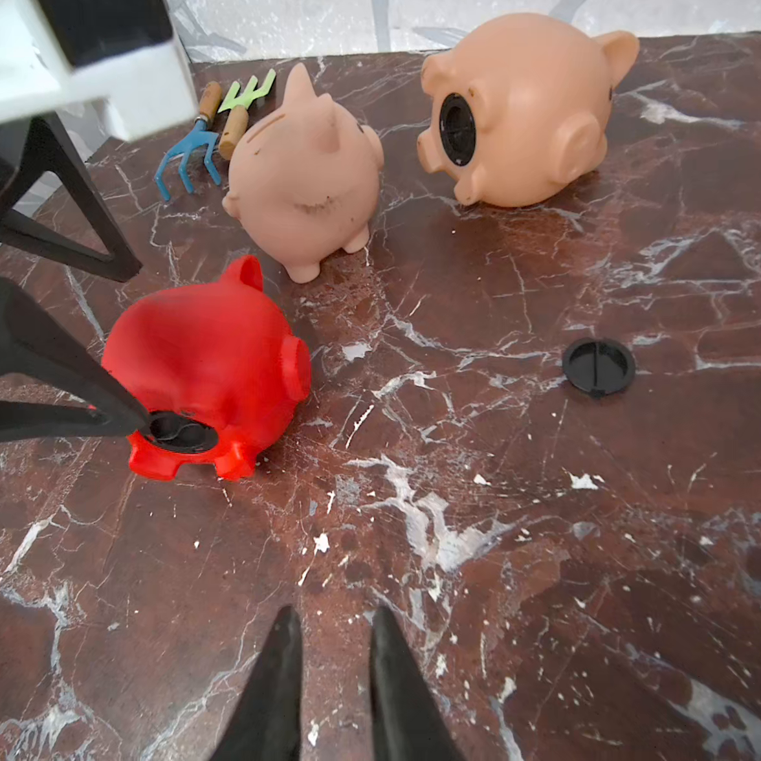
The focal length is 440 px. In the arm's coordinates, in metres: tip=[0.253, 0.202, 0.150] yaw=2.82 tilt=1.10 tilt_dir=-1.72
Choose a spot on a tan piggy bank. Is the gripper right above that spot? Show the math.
Tan piggy bank: pixel (519, 88)
Going straight down, the gripper lands at: (426, 667)
Error right in the picture ≈ 0.099 m
Error up in the picture ≈ 0.267 m
Picture right, in the arm's axes = (cos(yaw), sin(yaw)) = (cos(2.82), sin(2.82)) = (-0.949, 0.316)
Picture up, in the arm's axes = (-sin(yaw), cos(yaw)) = (-0.316, -0.949)
Move = error right * picture right + error up * picture up = 0.099 * (-0.949, 0.316) + 0.267 * (-0.316, -0.949) = (-0.178, -0.222) m
Goal = tip + move = (0.253, 0.202) + (-0.178, -0.222) = (0.075, -0.020) m
Distance to move = sqrt((-0.178)^2 + (-0.222)^2) = 0.285 m
Lined up (within 0.02 m)? 0.285 >= 0.02, so no
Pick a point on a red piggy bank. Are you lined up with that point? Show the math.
Red piggy bank: pixel (204, 352)
Going straight down, the gripper lands at: (426, 667)
Error right in the picture ≈ -0.088 m
Error up in the picture ≈ 0.127 m
Picture right, in the arm's axes = (cos(yaw), sin(yaw)) = (cos(2.82), sin(2.82)) = (-0.949, 0.316)
Picture up, in the arm's axes = (-sin(yaw), cos(yaw)) = (-0.316, -0.949)
Move = error right * picture right + error up * picture up = -0.088 * (-0.949, 0.316) + 0.127 * (-0.316, -0.949) = (0.043, -0.148) m
Goal = tip + move = (0.253, 0.202) + (0.043, -0.148) = (0.296, 0.054) m
Distance to move = sqrt(0.043^2 + (-0.148)^2) = 0.154 m
Lined up (within 0.02 m)? 0.154 >= 0.02, so no
